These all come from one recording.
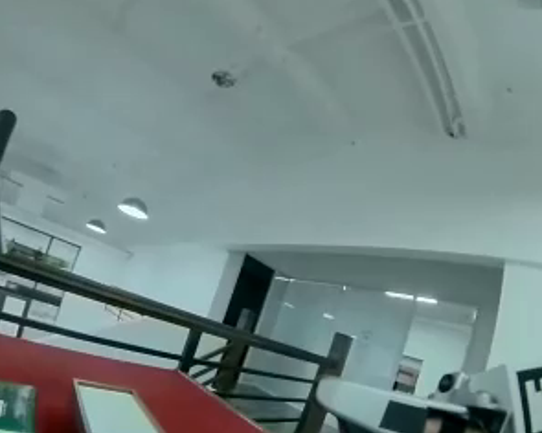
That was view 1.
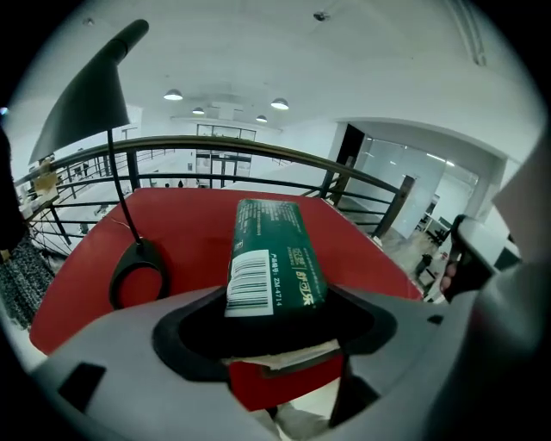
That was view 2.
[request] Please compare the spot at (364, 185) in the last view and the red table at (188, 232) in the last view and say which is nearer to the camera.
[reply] the red table at (188, 232) in the last view
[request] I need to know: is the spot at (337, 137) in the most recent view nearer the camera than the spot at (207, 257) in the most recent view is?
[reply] no
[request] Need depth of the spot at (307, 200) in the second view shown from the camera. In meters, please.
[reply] about 0.84 m
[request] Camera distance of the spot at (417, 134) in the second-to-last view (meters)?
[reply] about 3.09 m
